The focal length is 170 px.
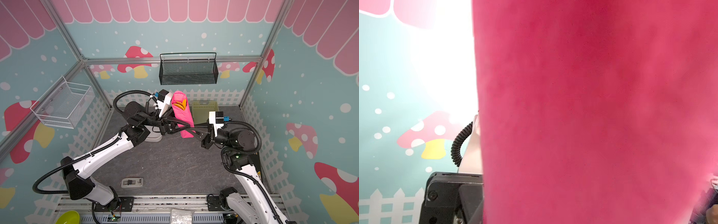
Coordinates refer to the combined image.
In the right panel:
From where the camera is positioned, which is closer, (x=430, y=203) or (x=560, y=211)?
(x=560, y=211)

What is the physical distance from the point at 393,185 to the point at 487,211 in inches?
25.18

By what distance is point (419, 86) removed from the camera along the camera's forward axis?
1.538 feet

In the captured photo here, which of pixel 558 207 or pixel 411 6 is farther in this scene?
pixel 411 6

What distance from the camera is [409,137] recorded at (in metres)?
0.488

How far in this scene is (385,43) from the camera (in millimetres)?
407

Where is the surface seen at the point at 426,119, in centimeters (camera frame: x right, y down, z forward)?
(-35.0, 2.3, 49.9)

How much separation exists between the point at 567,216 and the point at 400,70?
22.17 inches

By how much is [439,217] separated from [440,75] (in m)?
0.449

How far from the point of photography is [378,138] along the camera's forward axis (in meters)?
0.450

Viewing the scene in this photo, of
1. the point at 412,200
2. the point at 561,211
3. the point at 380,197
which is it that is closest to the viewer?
the point at 561,211

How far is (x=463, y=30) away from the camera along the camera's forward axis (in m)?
0.489

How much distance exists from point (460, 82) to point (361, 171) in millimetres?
375

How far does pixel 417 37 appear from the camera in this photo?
437 mm

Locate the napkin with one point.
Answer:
[603, 122]

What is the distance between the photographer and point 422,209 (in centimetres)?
13.5

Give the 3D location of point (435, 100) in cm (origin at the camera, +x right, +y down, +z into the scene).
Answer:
(-31.8, -3.5, 49.7)

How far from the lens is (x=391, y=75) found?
1.410ft
